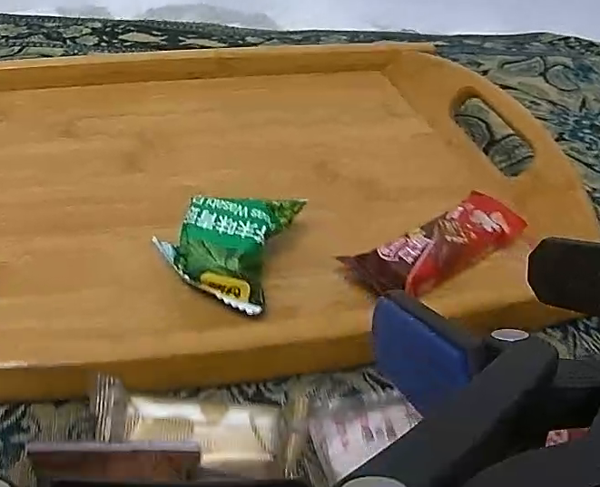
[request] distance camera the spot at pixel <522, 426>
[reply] 3.4 inches.
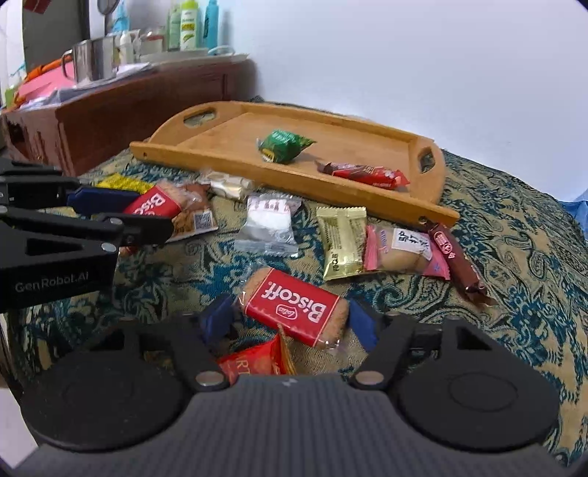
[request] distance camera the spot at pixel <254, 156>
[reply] 12.0 inches.
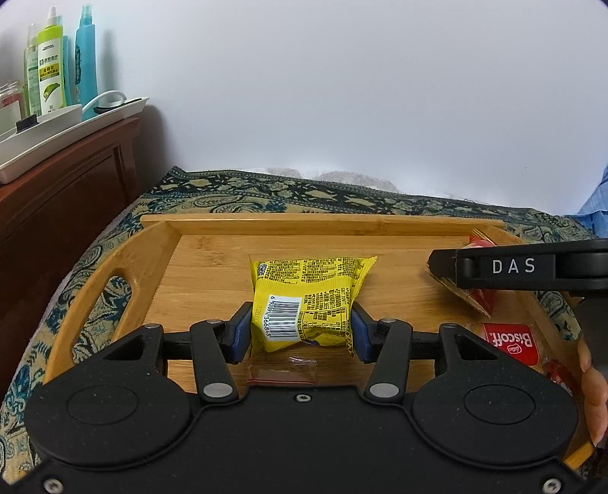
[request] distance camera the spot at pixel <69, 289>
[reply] 7.8 inches.
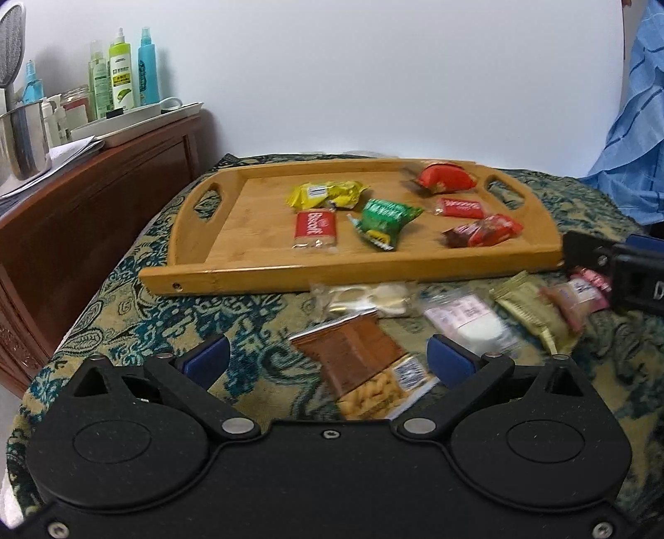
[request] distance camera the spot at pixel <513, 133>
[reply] 21.7 inches.
